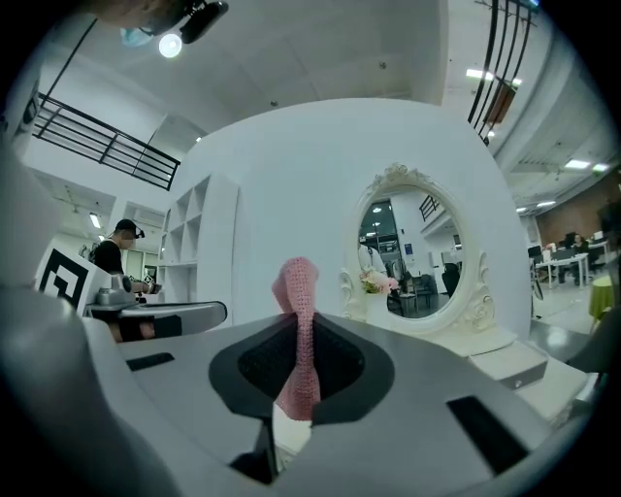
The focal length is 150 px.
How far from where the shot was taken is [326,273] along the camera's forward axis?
2.296 ft

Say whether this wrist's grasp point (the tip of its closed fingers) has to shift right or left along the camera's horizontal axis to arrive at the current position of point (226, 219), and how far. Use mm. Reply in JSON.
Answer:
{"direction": "left", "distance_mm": 639}

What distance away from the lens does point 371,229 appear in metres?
0.65

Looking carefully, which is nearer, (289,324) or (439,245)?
(289,324)

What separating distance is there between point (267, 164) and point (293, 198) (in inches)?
18.04

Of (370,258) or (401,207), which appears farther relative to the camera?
(401,207)

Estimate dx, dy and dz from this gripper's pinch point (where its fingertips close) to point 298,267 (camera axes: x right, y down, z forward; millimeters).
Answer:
(-2, -35, 4)

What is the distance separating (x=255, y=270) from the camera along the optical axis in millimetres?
878

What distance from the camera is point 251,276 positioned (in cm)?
88.0

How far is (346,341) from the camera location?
66 mm

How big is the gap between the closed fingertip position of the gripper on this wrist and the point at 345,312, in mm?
503

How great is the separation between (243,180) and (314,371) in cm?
135.2

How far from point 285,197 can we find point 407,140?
0.85 metres

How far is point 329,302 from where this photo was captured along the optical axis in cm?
65.3

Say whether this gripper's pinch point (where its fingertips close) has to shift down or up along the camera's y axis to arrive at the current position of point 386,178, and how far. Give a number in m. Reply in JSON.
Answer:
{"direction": "up", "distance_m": 0.371}

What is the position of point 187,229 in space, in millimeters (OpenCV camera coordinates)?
(-988, -115, 983)

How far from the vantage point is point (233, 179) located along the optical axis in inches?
46.37

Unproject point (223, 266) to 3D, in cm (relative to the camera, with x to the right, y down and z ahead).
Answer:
(-60.5, 15.9, 93.7)

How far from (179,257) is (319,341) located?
1.65 m

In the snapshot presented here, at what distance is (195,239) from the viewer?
39.60 inches

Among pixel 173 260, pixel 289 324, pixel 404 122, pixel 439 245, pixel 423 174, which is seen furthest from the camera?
pixel 173 260

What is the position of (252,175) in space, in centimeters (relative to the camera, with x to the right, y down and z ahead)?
(-47.2, -56.5, 110.1)

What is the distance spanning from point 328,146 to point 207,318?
108.8 centimetres

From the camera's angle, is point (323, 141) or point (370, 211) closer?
point (370, 211)

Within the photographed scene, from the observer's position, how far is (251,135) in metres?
1.25

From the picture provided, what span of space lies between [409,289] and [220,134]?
8.395 feet

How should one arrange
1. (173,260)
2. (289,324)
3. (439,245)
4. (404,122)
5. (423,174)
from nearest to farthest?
(289,324)
(439,245)
(423,174)
(404,122)
(173,260)
